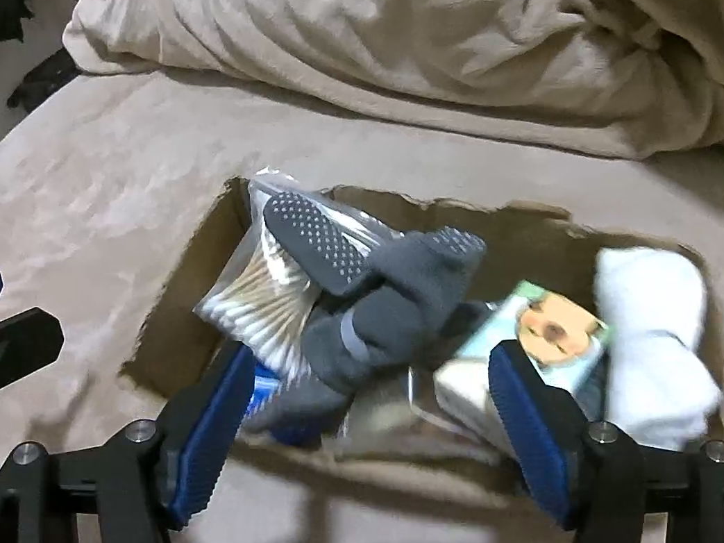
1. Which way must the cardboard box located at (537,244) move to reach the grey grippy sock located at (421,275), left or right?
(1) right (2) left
2
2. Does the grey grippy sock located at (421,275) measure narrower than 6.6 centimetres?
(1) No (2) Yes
2
